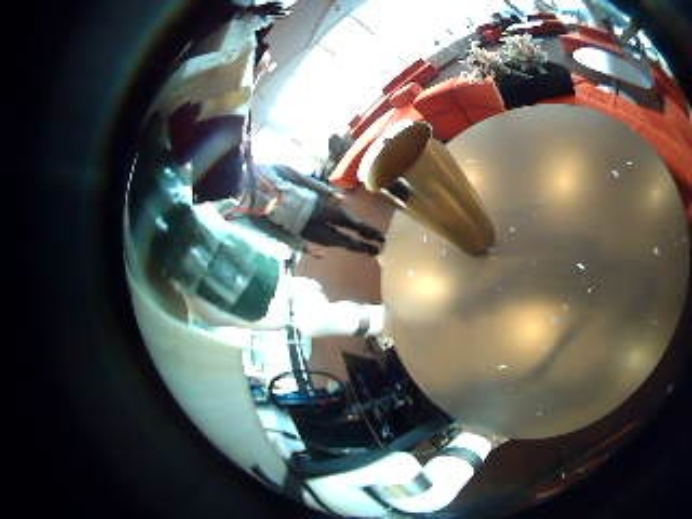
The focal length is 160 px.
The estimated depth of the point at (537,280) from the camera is 25.4 centimetres.
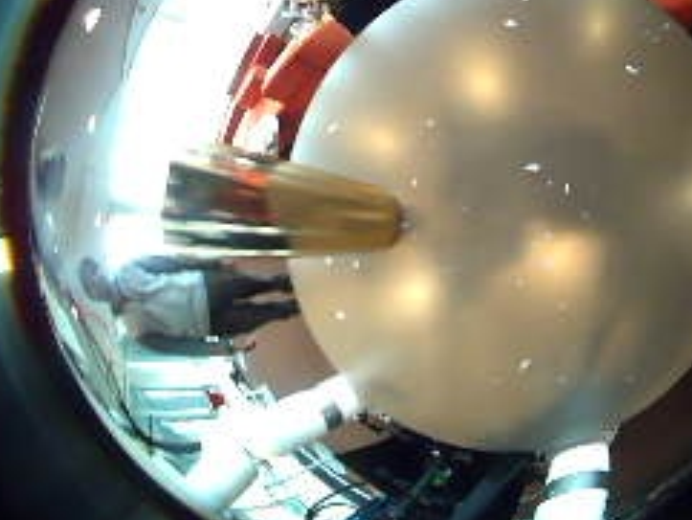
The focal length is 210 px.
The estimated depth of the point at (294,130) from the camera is 182.7 centimetres.
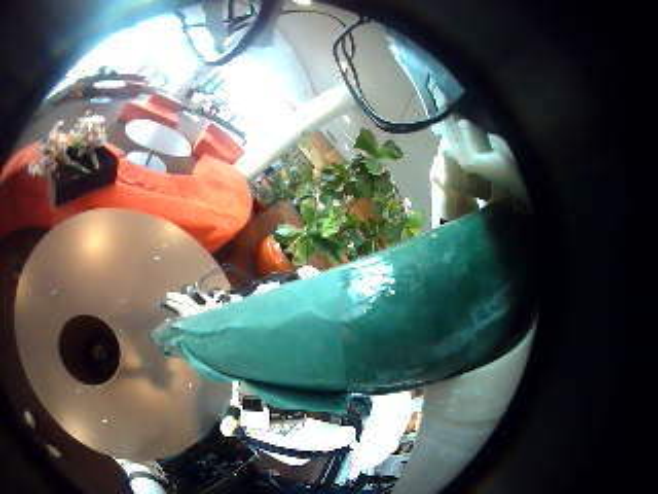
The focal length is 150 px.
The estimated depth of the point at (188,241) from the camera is 66.3 centimetres.
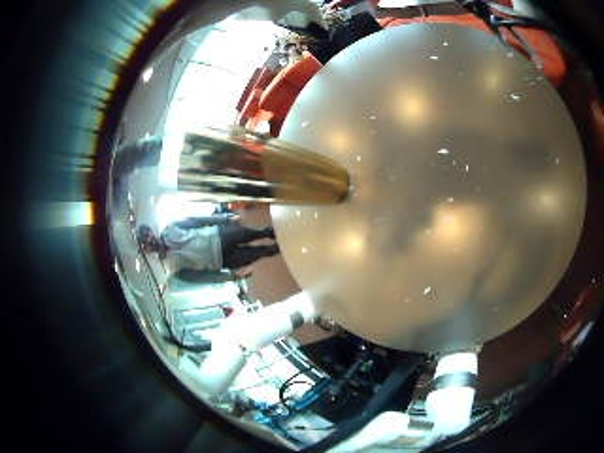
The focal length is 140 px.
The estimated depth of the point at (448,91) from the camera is 19.4 centimetres.
